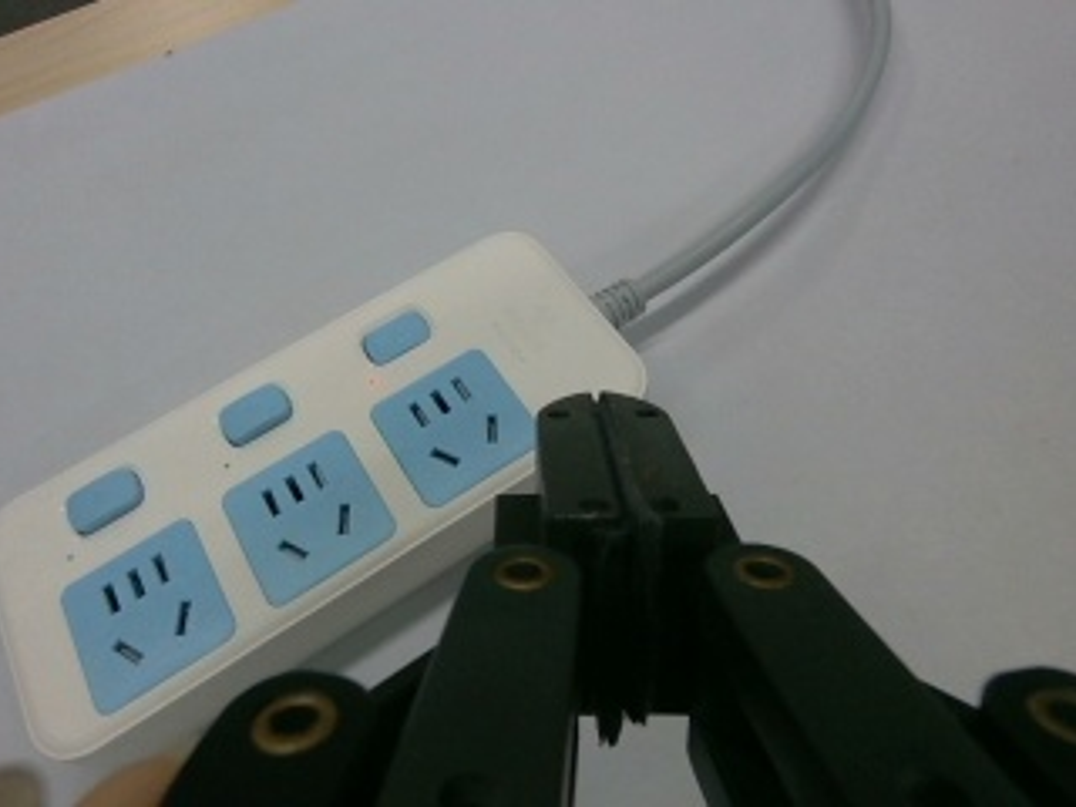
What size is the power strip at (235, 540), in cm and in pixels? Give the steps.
Real size: about 16.5 cm
Endpoints: (12, 666), (609, 330)
Apparent size = sqrt((609 - 12)^2 + (666 - 330)^2) = 685 px
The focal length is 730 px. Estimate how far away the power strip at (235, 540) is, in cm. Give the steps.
Distance = focal length * real size / apparent size = 730 * 16.5 / 685 = 17.6 cm
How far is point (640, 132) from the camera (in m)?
0.275
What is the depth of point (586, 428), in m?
0.115
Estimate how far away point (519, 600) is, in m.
0.069
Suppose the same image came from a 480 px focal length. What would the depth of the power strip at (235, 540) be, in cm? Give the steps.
Distance = focal length * real size / apparent size = 480 * 16.5 / 685 = 11.6 cm
